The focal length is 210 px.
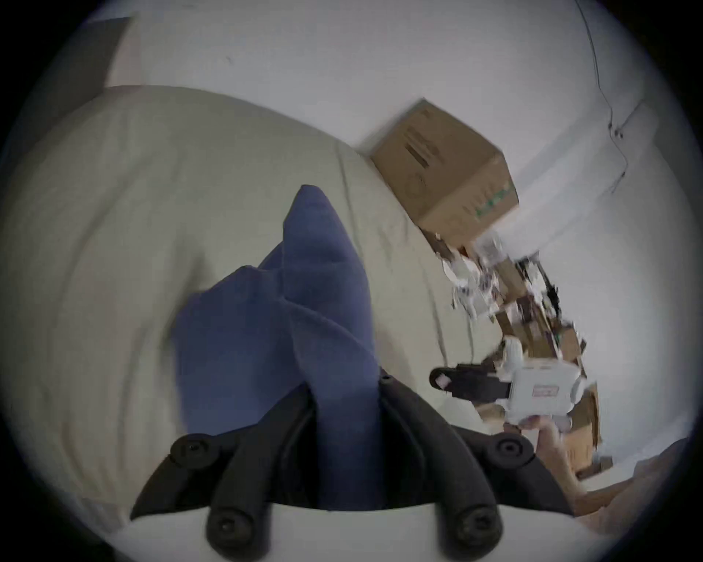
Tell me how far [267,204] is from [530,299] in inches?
72.05

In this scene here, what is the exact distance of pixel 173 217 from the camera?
228mm

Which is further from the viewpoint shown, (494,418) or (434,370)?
(494,418)

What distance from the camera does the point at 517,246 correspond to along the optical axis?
6.980 feet

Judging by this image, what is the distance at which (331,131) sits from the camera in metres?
0.909

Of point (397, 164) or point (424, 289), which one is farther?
point (397, 164)

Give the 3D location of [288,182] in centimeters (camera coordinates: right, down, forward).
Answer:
(-15.1, -23.5, 45.0)

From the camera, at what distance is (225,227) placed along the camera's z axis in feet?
0.924

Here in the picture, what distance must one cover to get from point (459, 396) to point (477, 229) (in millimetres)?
1055

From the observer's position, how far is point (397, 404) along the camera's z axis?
0.073 metres

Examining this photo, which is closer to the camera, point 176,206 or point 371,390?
point 371,390

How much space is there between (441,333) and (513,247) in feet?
8.415

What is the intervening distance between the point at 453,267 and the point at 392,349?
25.80 inches

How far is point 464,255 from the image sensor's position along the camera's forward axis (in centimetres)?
115.5

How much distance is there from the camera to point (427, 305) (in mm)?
529

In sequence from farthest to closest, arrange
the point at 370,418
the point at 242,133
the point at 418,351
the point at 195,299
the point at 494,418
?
the point at 494,418 > the point at 242,133 > the point at 418,351 > the point at 195,299 > the point at 370,418

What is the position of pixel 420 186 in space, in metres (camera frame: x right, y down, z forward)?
(0.306, -0.421, 0.832)

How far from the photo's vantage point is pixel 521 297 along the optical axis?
1.277 m

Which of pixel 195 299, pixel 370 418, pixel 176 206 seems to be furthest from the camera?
pixel 176 206

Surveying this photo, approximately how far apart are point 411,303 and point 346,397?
16.98 inches

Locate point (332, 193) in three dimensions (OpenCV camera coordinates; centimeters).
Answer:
(-5.2, -24.5, 55.0)

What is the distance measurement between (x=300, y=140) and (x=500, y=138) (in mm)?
1526

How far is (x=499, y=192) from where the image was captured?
76.9 centimetres
